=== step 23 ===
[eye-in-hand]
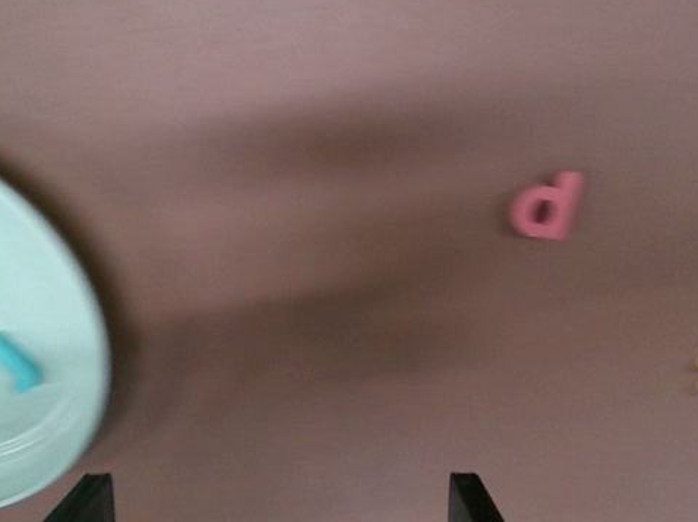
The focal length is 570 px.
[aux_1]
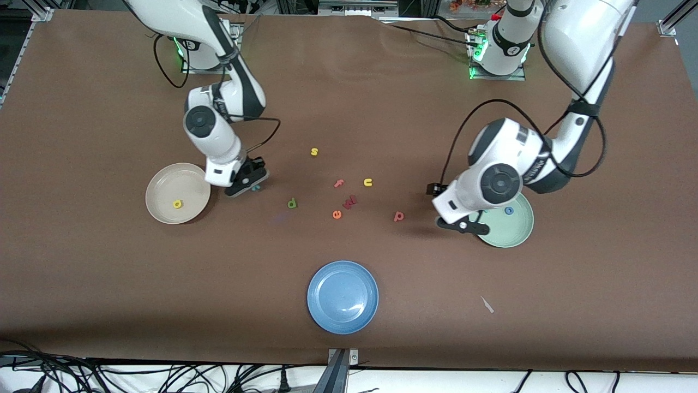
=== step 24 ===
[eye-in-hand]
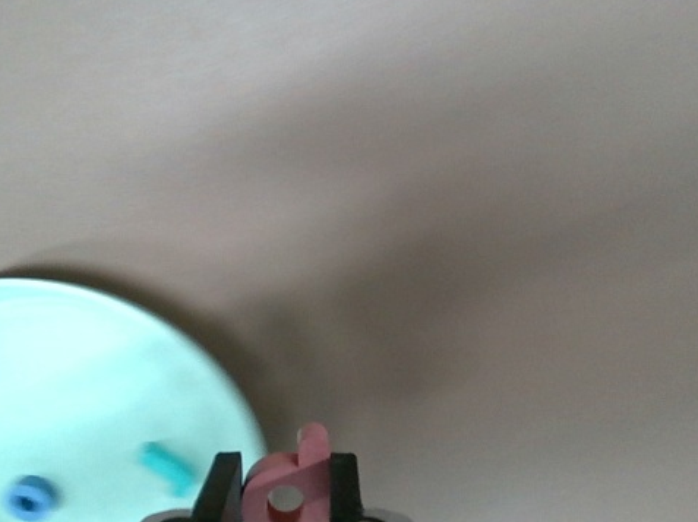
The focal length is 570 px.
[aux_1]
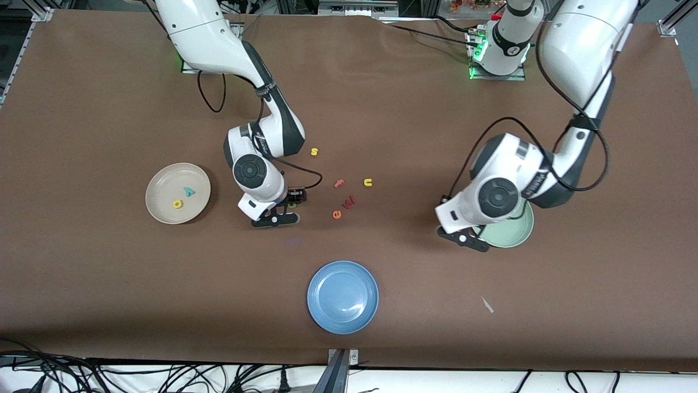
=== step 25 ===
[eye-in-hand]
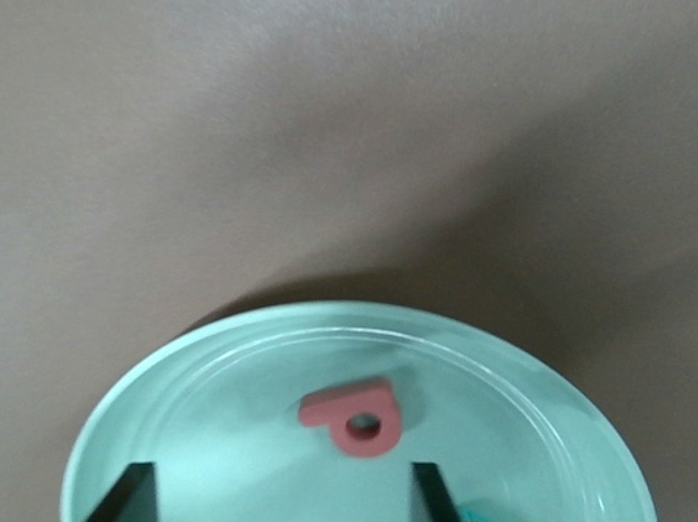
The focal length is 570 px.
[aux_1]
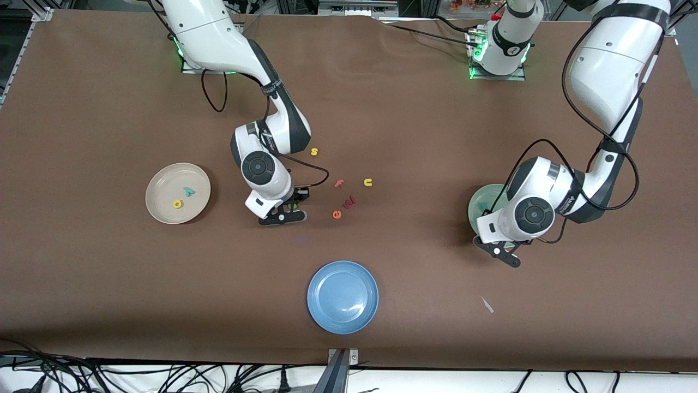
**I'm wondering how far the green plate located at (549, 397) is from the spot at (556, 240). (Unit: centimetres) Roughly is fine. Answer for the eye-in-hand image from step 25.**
Close to 5 centimetres.

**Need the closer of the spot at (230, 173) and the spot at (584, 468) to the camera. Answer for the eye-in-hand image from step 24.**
Going with the spot at (230, 173).

